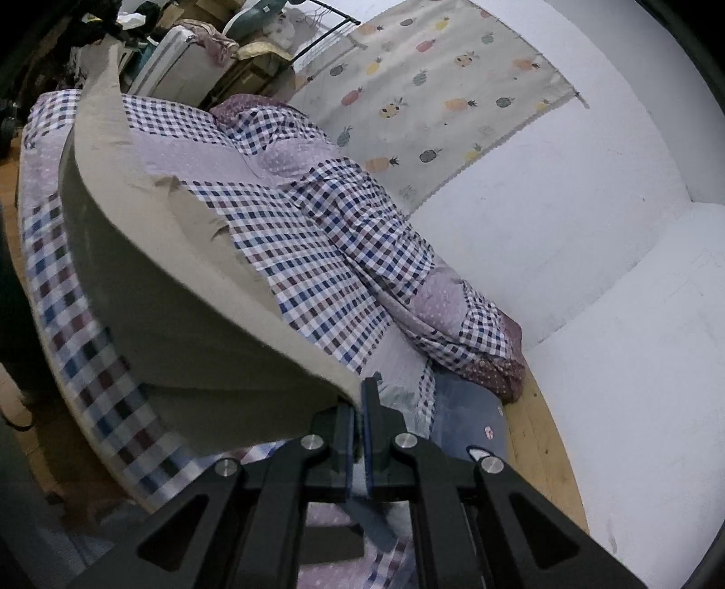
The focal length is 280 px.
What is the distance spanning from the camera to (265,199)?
86.9cm

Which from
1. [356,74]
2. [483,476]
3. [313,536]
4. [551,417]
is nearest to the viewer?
[483,476]

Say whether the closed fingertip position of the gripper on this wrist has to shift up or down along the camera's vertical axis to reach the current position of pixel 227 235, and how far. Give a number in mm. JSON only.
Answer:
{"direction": "up", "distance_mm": 225}

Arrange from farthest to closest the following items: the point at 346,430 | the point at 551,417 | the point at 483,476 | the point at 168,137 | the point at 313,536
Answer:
the point at 551,417, the point at 168,137, the point at 313,536, the point at 346,430, the point at 483,476

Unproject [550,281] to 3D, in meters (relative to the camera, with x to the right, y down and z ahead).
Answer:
(1.114, -0.195, 1.328)

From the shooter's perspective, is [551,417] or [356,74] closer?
[551,417]

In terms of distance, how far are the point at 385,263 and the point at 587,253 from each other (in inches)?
49.85

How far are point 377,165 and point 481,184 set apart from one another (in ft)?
1.92

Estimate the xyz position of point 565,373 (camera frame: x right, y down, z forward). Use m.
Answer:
(1.035, 0.293, 1.091)

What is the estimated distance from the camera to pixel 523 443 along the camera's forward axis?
898mm

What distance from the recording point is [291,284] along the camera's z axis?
0.72m

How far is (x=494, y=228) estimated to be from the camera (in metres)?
1.34

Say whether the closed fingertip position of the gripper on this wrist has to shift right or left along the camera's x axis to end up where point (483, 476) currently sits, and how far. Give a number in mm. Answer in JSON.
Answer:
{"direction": "right", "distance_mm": 34}

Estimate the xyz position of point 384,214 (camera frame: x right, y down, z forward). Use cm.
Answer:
(11.5, -42.4, 112.7)

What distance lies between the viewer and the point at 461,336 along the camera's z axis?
3.526 ft

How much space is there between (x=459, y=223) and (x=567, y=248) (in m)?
0.68

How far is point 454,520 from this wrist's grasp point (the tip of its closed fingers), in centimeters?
8.4

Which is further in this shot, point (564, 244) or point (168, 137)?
point (564, 244)

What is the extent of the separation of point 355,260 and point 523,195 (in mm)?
1029

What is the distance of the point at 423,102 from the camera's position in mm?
1197

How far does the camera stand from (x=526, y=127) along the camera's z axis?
1081 millimetres

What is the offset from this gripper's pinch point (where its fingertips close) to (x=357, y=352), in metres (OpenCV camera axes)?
(-0.003, 0.071, 0.665)

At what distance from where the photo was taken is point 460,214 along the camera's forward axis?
1.37m

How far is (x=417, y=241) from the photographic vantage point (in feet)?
3.94

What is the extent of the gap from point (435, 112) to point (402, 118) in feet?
0.64

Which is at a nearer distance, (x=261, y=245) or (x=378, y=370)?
(x=261, y=245)

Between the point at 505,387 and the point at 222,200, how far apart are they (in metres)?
1.31
